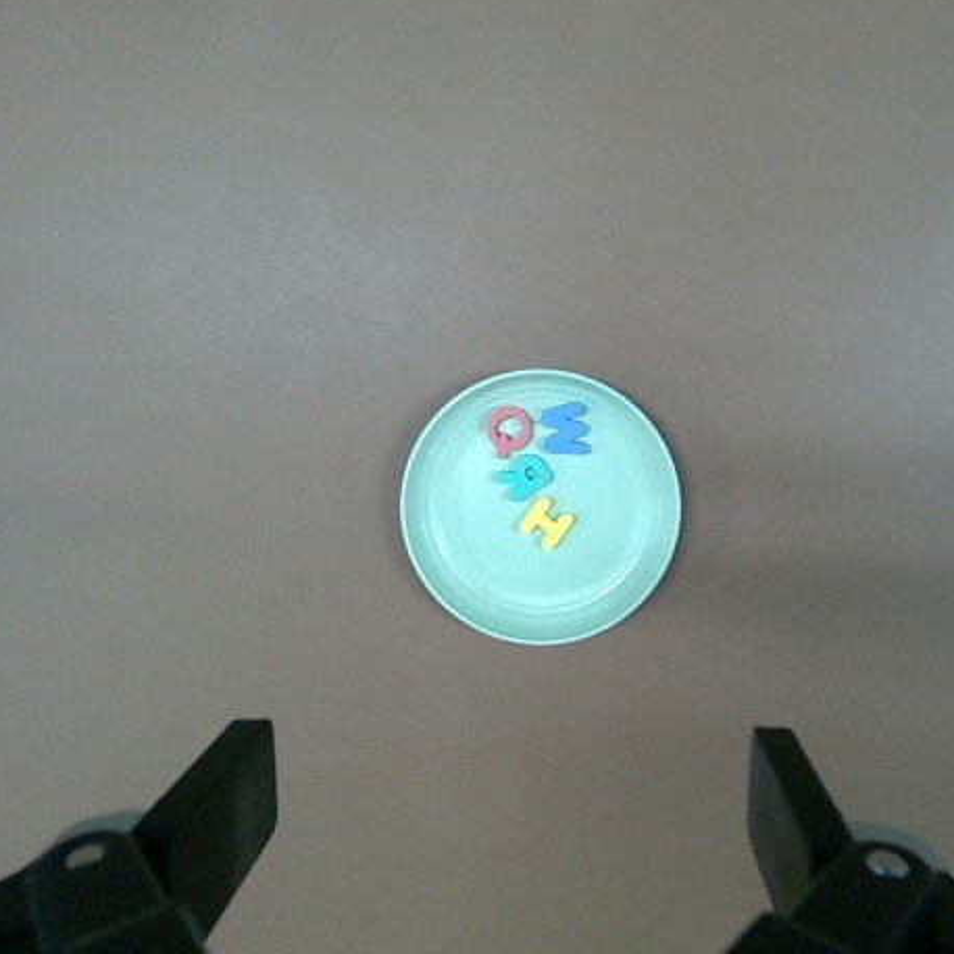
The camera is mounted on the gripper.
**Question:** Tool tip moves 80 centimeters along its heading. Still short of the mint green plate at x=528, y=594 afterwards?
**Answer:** Nope.

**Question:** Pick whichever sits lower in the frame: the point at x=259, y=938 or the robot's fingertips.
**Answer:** The point at x=259, y=938.

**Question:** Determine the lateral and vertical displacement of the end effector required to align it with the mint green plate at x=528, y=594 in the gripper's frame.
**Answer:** Left 1.8 centimeters, down 7.5 centimeters.

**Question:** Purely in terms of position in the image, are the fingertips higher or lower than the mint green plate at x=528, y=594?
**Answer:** Lower.

